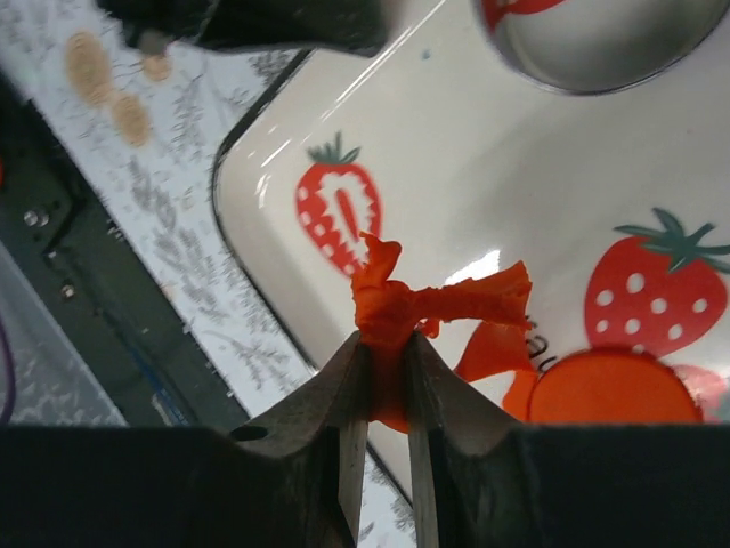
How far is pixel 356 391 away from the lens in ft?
0.34

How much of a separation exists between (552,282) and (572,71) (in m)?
0.08

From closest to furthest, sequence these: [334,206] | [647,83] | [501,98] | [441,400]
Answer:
1. [441,400]
2. [647,83]
3. [501,98]
4. [334,206]

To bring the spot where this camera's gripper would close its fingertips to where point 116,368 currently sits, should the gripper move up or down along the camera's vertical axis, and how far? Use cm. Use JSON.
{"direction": "down", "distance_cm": 4.8}

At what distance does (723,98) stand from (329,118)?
0.490ft

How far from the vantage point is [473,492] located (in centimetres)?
4.7

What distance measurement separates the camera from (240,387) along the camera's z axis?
31.1 centimetres

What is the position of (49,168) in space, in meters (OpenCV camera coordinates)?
(-0.199, -0.067, 0.321)

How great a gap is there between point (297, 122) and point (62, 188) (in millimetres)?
187

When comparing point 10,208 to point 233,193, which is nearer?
point 233,193

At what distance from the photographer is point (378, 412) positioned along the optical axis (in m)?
0.14

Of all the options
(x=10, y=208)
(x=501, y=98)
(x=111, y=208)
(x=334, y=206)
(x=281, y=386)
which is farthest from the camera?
(x=10, y=208)

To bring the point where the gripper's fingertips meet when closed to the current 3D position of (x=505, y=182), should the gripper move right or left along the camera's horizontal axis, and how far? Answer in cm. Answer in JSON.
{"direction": "right", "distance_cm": 4.9}

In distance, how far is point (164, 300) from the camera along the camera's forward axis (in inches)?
12.59

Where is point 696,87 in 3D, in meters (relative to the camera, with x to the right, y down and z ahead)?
(0.108, -0.061, 0.155)

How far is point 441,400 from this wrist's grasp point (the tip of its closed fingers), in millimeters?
60

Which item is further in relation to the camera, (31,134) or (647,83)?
(31,134)

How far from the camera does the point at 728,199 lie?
160mm

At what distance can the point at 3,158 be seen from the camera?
0.34 meters

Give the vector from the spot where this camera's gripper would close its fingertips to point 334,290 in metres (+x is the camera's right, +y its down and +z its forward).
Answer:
(-0.022, -0.012, 0.100)

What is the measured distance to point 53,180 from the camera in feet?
1.06

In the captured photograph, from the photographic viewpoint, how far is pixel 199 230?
0.939 ft

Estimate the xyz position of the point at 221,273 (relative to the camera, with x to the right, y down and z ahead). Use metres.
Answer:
(-0.082, 0.000, 0.288)

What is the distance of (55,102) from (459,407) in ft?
1.10

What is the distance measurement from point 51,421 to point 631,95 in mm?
495

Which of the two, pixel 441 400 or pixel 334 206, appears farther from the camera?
pixel 334 206

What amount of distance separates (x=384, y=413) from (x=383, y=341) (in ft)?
0.07
